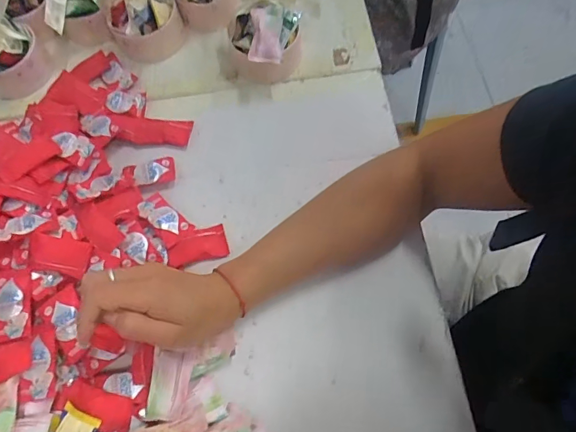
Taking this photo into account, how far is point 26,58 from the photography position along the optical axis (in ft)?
1.61

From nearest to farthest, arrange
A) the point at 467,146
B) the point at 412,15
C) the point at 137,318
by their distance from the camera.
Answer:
the point at 137,318 → the point at 467,146 → the point at 412,15

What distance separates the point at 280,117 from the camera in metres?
0.48

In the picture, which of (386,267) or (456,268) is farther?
(456,268)

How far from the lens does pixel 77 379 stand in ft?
1.18

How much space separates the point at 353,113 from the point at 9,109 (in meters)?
0.42

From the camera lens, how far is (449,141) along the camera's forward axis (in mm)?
351

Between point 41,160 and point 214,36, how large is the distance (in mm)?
253

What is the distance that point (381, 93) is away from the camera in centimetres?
48.4

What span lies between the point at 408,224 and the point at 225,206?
0.610ft

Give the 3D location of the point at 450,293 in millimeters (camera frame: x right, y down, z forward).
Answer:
(218, 104, 564)

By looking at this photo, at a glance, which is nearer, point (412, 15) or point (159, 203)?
point (159, 203)

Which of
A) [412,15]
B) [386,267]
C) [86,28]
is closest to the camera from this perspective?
[386,267]

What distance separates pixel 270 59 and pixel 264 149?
9.8 cm

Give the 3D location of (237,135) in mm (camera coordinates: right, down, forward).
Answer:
(-57, -91, 470)

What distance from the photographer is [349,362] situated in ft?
1.22

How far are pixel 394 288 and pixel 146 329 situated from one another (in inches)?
8.57

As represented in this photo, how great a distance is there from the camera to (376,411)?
36.0 cm

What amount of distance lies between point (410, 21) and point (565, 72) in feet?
5.27

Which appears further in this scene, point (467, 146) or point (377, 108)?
point (377, 108)

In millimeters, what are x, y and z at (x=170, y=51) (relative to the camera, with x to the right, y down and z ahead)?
(-146, -205, 520)

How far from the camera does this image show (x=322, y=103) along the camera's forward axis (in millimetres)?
489

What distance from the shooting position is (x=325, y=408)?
359 millimetres
